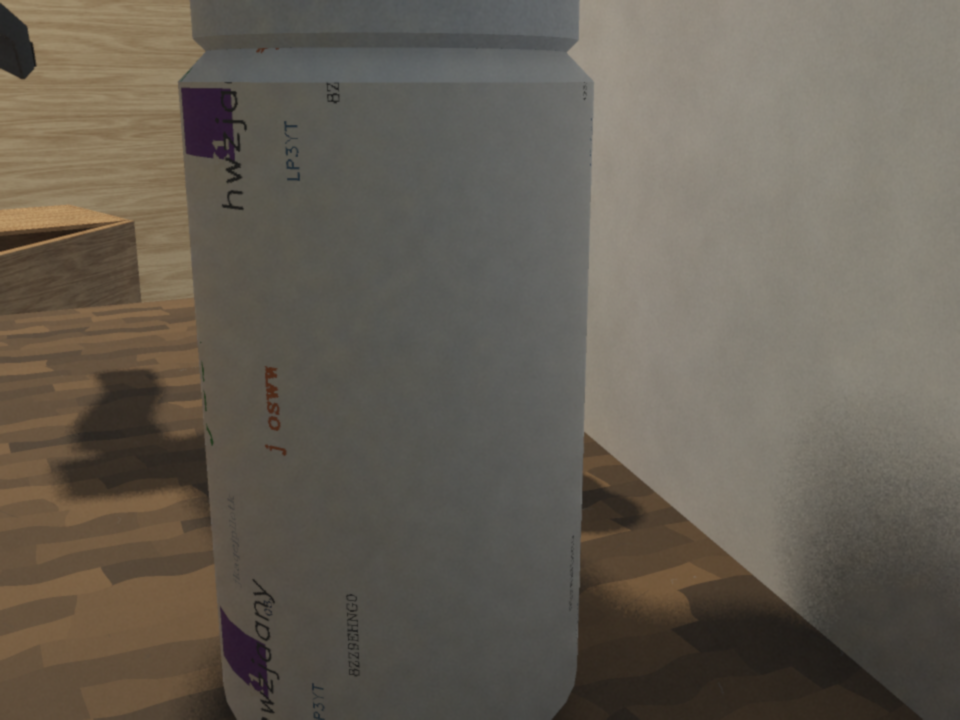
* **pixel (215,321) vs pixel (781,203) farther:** Pixel (781,203).
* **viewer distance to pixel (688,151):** 28cm.
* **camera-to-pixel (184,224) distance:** 362cm.
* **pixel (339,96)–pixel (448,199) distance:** 2cm.
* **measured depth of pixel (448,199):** 15cm.
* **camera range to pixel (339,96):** 15cm.
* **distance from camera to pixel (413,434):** 16cm.
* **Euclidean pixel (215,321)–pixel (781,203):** 14cm.
